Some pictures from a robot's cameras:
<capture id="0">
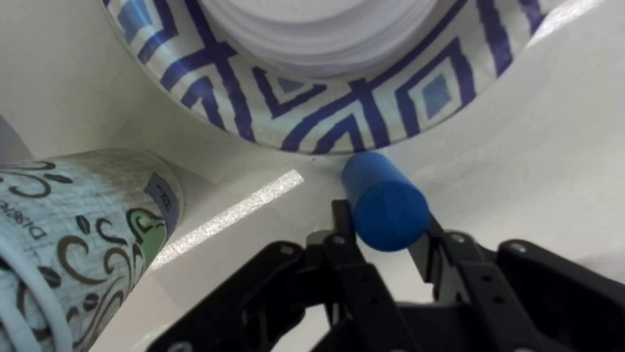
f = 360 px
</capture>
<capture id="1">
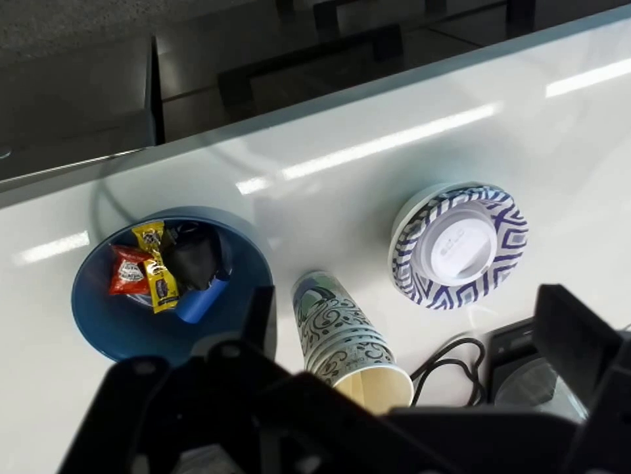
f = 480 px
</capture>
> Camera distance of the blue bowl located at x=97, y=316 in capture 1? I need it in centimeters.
44.6 cm or so.
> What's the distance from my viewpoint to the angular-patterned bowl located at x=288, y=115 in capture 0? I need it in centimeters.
It's 13.2 cm away.
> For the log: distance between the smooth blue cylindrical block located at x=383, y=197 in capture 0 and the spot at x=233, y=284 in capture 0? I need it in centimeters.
Approximately 6.7 cm.
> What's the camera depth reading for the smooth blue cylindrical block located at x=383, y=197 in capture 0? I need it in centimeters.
Estimated at 14.0 cm.
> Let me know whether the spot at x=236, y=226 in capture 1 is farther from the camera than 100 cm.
No
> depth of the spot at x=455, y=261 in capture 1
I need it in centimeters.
Maybe 51.2 cm.
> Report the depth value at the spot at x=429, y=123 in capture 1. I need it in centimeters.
Maybe 49.6 cm.
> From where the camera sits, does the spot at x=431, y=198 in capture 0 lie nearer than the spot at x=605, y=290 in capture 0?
No
